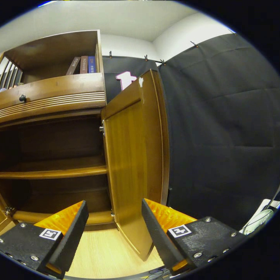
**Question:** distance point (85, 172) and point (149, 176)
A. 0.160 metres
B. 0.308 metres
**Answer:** B

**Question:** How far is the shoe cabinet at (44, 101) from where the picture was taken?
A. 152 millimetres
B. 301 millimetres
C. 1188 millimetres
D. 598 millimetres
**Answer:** B

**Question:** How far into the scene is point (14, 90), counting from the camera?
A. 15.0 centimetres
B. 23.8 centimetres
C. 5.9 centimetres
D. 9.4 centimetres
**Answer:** B

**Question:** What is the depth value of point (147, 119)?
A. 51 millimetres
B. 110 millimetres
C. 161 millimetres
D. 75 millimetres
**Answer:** C

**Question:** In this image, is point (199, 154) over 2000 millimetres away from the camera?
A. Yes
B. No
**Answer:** B

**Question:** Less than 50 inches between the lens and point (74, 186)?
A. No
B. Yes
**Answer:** B

